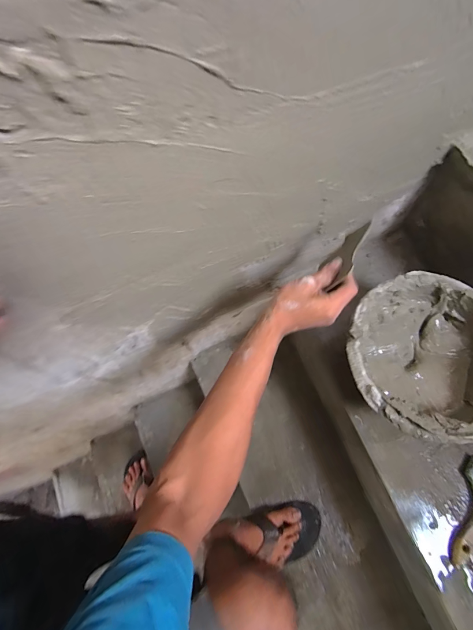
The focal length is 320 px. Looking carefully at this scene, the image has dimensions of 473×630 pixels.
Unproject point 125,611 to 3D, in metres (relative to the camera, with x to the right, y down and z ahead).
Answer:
(-0.081, 0.219, 0.239)

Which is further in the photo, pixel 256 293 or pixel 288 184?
pixel 256 293

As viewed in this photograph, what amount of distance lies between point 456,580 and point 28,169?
82.1cm

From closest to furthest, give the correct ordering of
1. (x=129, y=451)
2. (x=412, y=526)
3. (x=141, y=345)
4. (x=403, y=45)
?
(x=403, y=45) → (x=412, y=526) → (x=141, y=345) → (x=129, y=451)

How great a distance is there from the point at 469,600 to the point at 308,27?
0.788 meters

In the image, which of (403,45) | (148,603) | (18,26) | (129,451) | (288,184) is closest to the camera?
(18,26)

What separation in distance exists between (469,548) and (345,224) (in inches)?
23.00

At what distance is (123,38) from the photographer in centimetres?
24.4

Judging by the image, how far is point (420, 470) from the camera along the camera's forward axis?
1.819 ft

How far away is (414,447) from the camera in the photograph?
570 millimetres

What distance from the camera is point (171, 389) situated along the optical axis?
1081 millimetres

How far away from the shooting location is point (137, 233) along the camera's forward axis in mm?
423

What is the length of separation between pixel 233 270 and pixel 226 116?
278 mm

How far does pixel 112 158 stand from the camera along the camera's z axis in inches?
12.78

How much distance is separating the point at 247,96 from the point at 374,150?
9.21 inches

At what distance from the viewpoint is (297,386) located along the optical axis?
83.1 centimetres

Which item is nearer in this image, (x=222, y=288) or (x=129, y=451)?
(x=222, y=288)

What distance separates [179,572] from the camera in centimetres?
28.2

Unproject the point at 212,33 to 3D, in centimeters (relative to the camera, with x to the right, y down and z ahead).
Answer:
(-1.7, -21.6, 25.8)

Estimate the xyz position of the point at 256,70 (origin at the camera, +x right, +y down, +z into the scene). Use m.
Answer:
(0.019, -0.216, 0.294)

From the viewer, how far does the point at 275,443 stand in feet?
2.725

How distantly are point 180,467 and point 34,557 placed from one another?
399mm
